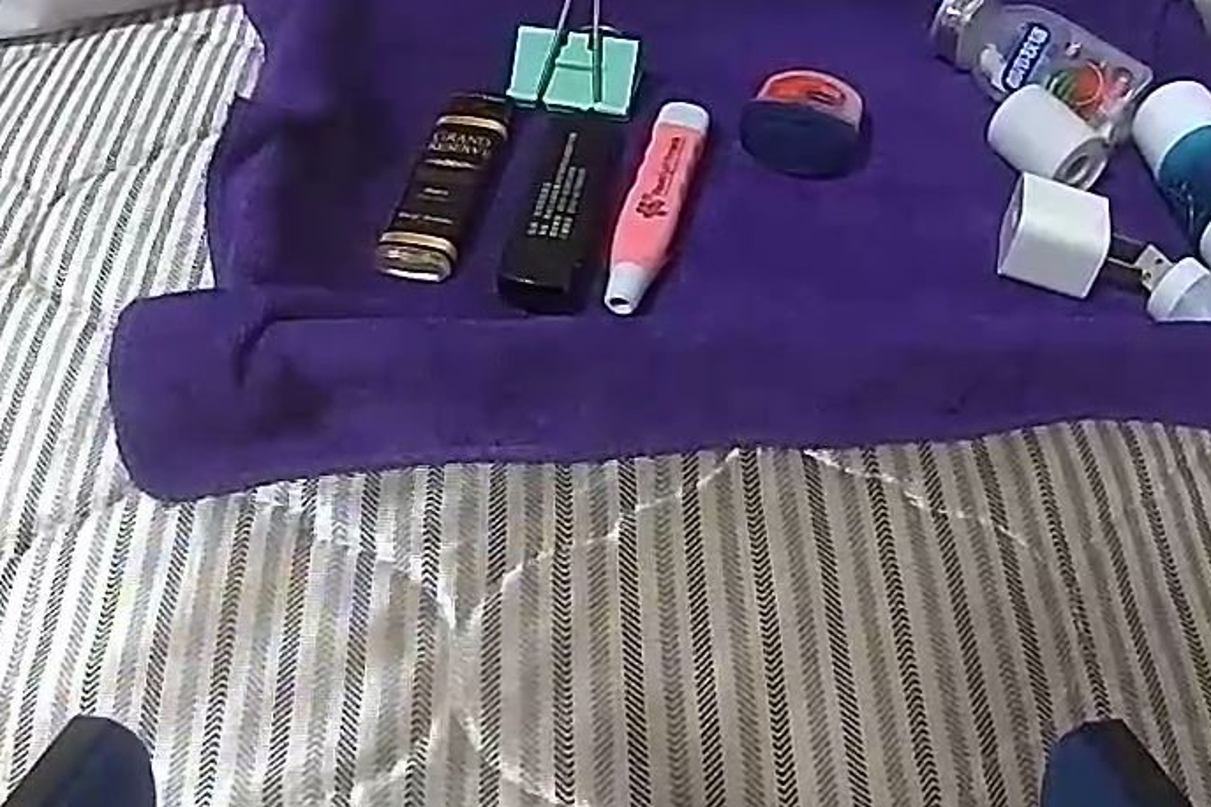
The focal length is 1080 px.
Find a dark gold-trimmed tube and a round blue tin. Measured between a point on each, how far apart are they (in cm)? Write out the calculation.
Dark gold-trimmed tube: at (450, 185), depth ≈ 31.4 cm
Round blue tin: at (806, 124), depth ≈ 32.6 cm
Gap across the image ≈ 11.1 cm
Depth gap = 32.6 - 31.4 = 1.2 cm
Distance = √(gap across the image² + depth gap²) = √(11.1² + 1.2²) = 11.2 cm
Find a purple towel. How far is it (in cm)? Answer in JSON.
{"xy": [794, 362], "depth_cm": 25.3}
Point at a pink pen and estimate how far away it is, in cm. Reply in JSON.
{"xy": [656, 207], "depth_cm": 30.7}
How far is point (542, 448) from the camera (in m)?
0.27
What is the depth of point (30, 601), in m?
0.24
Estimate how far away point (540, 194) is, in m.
0.31
